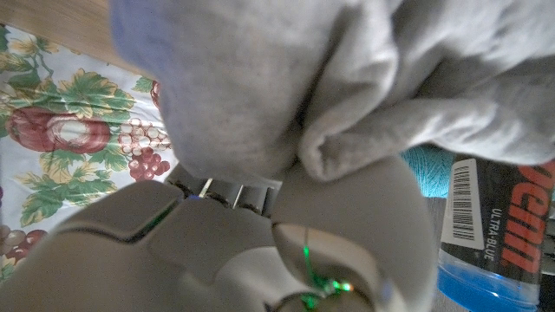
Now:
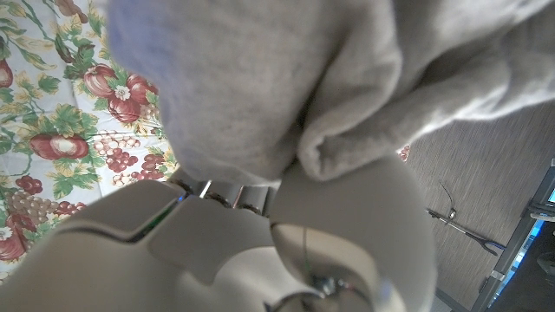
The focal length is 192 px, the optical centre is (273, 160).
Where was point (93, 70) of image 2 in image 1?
out of view
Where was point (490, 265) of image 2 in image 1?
out of view
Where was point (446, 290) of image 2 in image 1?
out of view
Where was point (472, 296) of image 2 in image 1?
out of view
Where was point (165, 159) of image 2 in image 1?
out of view
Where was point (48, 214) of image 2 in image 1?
out of view
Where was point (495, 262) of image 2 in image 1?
out of view
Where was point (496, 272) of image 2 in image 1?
out of view
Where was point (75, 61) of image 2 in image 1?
out of view
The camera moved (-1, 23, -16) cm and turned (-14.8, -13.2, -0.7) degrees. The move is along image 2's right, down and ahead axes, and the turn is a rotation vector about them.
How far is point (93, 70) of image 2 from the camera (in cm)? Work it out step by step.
Match in image 1: out of view, so can't triangulate
Depth ≈ 43.7 cm
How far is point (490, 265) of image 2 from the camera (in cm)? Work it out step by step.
Match in image 1: out of view, so can't triangulate
Depth ≈ 142.6 cm
